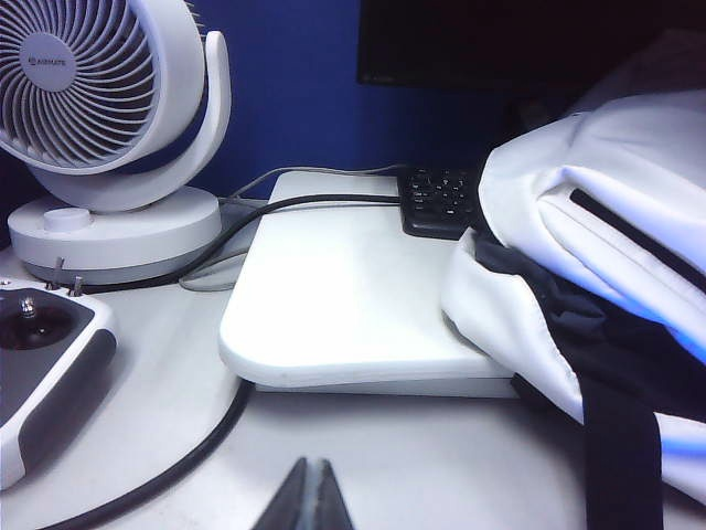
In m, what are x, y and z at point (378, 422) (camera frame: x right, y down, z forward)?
(0.011, 0.104, 0.335)

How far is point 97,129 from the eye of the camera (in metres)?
0.446

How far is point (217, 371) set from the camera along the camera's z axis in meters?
0.378

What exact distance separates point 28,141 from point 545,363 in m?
0.469

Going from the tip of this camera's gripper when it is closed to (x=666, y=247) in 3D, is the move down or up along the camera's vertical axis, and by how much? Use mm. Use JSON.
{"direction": "up", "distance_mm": 48}

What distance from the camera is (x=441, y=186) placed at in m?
0.571

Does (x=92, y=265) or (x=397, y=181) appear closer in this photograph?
(x=92, y=265)

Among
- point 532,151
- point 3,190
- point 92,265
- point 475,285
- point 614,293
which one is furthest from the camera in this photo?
point 3,190

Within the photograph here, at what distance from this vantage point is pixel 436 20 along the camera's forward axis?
51.6 centimetres

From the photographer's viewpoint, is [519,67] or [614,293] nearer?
[614,293]

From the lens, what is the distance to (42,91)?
431 mm

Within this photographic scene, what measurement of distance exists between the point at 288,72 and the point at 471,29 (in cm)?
24.3

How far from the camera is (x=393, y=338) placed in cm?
33.4

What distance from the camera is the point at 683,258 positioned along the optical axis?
270 mm

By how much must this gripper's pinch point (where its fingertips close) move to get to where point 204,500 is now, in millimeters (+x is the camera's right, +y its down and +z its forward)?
(-77, 91, 182)

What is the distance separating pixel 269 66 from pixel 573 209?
0.468 meters

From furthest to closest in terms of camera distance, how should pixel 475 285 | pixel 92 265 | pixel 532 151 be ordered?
1. pixel 92 265
2. pixel 532 151
3. pixel 475 285

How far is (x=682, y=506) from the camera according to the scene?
281 mm

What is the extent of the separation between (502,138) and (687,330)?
36.3 cm

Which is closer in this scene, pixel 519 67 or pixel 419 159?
pixel 519 67

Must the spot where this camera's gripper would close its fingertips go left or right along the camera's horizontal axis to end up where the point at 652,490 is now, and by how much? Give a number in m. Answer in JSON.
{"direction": "right", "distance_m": 0.150}

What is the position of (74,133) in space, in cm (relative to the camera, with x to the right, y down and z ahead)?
(-25.7, -11.9, 44.9)

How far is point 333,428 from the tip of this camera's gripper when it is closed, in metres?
0.242

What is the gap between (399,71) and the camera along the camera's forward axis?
541 mm

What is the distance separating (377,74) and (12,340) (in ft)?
1.357

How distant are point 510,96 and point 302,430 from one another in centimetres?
42.6

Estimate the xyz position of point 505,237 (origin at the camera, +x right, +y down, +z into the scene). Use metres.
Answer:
(0.095, -0.019, 0.334)
